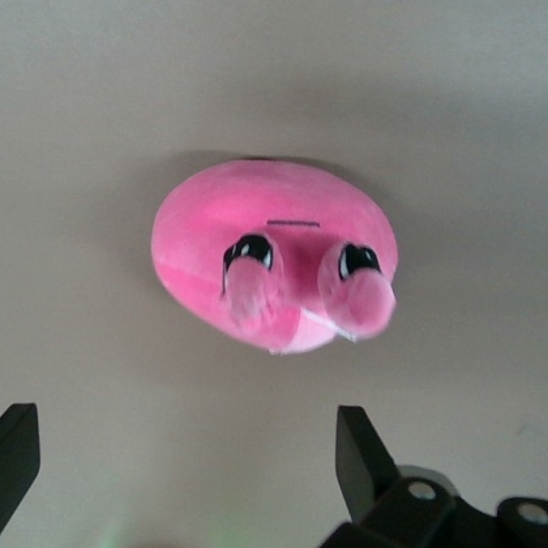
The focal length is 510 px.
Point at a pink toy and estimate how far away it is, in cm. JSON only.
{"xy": [274, 251], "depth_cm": 30.3}
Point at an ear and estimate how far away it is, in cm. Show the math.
Pixel: (359, 298)
Edge pixels: (334, 247), (375, 334)
Size in the image = √((375 − 334)² + (334 − 247)²) = 96 px
Real size ≈ 5.6 cm
Distance from the camera = focal length × real size ÷ size in the image = 510 × 5.6 ÷ 96 = 29.8 cm
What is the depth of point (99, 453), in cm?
57.6
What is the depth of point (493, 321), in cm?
51.0
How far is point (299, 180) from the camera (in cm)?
35.9
